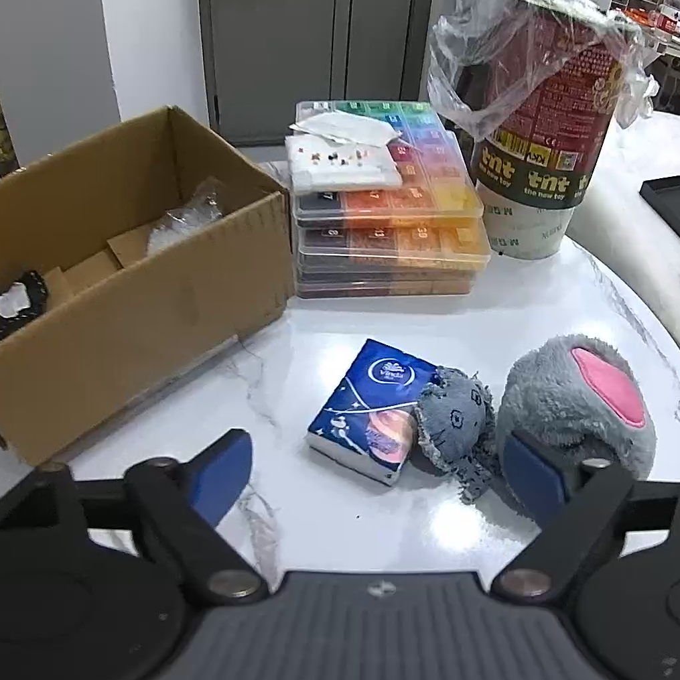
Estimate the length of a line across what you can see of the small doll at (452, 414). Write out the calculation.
True size ≈ 6.5 cm
Endpoints: (450, 367), (457, 481)
Size in pixels = √((457 − 450)² + (481 − 367)²) = 114 px
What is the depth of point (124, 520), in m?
0.085
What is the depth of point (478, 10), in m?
0.291
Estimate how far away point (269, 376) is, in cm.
30.1
